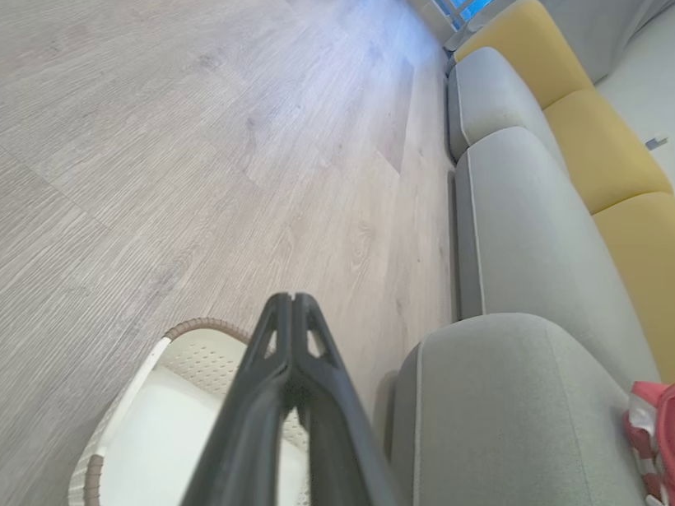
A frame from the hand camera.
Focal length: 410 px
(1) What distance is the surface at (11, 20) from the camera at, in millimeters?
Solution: That's 577 mm.
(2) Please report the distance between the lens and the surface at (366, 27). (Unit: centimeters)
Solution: Roughly 202.3 cm.
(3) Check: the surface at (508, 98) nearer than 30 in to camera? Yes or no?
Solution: No
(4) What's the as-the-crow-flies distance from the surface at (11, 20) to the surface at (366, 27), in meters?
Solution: It's about 1.760 m.
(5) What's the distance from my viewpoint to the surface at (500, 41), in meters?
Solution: 2.687 m.
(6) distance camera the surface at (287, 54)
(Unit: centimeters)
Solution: 123.8 cm or so.
